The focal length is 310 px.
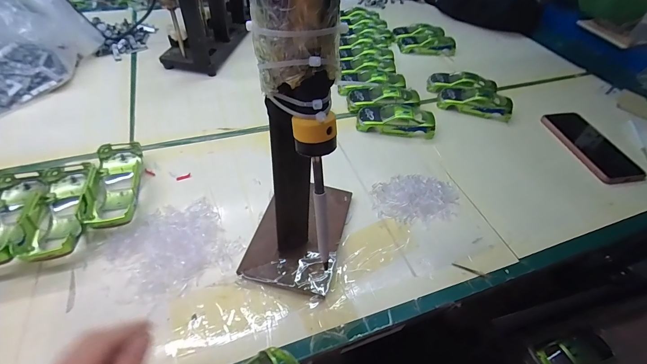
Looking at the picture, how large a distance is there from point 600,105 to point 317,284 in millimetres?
741

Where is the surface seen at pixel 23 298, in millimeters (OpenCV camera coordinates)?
(-301, 116, 314)

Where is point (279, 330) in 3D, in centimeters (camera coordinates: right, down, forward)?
(-4.4, 14.8, 31.1)

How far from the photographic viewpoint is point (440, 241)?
393mm

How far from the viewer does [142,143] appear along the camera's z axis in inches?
18.20

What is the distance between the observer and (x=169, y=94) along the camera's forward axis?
560 mm

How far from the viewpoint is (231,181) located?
441 millimetres

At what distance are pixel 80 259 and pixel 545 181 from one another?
0.592 metres

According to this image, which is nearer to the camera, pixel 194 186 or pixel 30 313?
pixel 30 313

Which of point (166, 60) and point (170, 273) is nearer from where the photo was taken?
point (170, 273)

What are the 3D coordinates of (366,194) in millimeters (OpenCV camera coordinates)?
(59, 18, 434)

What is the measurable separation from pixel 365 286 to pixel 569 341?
1.214ft

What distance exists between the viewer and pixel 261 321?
0.316 metres

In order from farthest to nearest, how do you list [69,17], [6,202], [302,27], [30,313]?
[69,17]
[6,202]
[30,313]
[302,27]

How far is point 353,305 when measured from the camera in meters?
0.333

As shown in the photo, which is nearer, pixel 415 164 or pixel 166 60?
pixel 415 164

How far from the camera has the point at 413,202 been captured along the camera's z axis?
1.379 feet

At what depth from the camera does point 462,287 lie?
357 millimetres

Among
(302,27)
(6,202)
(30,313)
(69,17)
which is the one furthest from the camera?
(69,17)

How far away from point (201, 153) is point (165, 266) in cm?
18.5

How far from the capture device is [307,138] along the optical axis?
19.1cm

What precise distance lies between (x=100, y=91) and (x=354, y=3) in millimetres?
690

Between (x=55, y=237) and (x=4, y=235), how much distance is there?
0.051 meters
